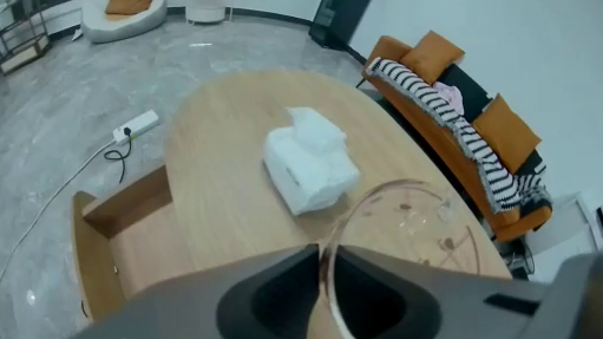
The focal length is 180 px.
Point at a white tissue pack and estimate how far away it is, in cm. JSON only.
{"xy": [310, 164], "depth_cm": 20.0}
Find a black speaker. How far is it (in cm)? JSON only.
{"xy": [345, 2], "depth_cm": 165.7}
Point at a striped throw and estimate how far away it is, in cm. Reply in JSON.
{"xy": [469, 134], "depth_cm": 100.4}
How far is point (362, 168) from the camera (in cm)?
30.5
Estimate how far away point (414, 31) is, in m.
1.52
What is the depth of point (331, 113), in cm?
36.9
